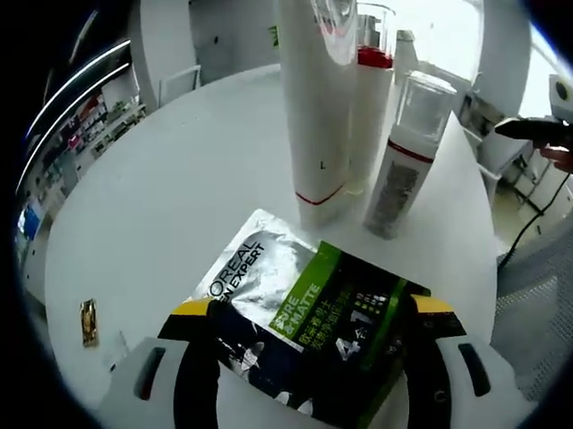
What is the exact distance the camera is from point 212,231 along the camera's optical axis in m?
0.158

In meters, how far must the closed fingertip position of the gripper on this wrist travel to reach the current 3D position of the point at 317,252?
0.032

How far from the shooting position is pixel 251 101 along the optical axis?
38.6 centimetres

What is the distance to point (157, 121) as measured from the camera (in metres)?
0.432

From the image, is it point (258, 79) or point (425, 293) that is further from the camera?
point (258, 79)

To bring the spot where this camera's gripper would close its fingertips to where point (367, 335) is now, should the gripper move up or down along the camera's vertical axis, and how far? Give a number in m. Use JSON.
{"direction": "down", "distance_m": 0.024}

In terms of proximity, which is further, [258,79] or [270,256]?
[258,79]

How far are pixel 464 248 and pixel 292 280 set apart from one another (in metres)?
0.164

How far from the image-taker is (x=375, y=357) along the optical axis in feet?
0.298

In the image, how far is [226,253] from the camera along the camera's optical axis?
0.469 ft

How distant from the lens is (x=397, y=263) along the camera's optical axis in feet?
0.439

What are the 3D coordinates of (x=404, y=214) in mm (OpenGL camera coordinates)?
(69, 4, -120)

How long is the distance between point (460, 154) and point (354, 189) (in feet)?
0.832

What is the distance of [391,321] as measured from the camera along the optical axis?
104 millimetres

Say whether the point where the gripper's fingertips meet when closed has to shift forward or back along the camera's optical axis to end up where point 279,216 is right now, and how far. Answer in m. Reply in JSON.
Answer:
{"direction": "forward", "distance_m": 0.041}

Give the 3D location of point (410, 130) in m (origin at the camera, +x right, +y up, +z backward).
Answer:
(0.052, 0.044, -0.075)

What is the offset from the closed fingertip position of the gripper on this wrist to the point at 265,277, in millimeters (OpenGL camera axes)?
(-26, 9, -4)

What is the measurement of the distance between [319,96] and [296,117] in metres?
0.016

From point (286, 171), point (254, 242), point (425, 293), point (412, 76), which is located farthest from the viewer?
point (286, 171)

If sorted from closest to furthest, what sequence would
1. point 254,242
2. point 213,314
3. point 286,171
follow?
point 213,314
point 254,242
point 286,171

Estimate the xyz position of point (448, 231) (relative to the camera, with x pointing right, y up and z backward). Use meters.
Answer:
(0.142, -0.012, -0.148)

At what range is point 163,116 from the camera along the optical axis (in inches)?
17.98

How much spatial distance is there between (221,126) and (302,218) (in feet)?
0.904

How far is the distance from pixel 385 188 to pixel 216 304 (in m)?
0.125

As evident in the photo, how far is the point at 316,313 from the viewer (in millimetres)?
112

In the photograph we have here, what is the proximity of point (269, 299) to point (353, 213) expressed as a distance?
0.329 feet

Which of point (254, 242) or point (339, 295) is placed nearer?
point (339, 295)
